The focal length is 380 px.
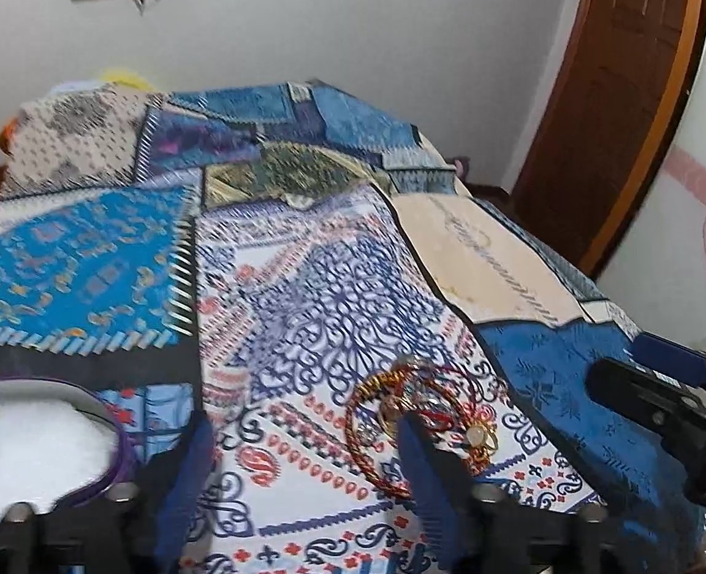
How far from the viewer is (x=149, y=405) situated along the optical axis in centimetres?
16.9

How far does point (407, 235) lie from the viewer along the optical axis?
292mm

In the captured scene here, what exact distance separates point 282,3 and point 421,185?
3.456ft

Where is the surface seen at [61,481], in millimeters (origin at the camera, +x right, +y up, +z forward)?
(-118, -78, 105)

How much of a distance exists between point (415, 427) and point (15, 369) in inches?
8.58

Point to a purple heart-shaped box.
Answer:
[29, 450]

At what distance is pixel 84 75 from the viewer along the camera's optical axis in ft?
3.02

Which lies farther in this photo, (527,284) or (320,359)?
(527,284)

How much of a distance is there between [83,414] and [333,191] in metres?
0.37

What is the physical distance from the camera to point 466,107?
1712 mm

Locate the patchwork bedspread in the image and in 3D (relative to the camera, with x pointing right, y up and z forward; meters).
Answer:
[304,309], at (-0.025, -0.011, 0.193)

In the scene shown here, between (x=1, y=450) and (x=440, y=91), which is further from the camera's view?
(x=440, y=91)

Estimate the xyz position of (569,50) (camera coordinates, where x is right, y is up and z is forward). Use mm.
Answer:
(1220, 1309, 1508)

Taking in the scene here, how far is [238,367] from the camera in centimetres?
18.8

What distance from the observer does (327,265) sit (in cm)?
22.6

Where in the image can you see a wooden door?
(618,81)

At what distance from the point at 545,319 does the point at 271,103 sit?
0.68m

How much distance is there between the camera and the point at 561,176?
1750 mm

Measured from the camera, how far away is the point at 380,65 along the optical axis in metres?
1.41

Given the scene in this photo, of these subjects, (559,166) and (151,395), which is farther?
(559,166)
